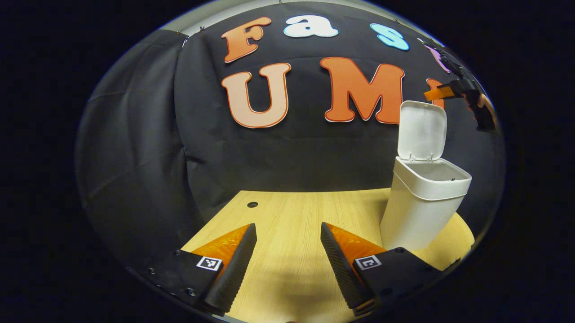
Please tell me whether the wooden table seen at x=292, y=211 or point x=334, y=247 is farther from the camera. The wooden table seen at x=292, y=211, by depth.
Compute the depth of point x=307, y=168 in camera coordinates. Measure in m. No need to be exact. Roughly 0.62 metres.
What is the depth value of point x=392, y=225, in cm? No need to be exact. I'd say 28 centimetres.
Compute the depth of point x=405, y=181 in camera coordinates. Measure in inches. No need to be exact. I'd say 10 inches.
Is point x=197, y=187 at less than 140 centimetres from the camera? Yes.
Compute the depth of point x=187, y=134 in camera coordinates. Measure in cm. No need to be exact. 51 centimetres, roughly.
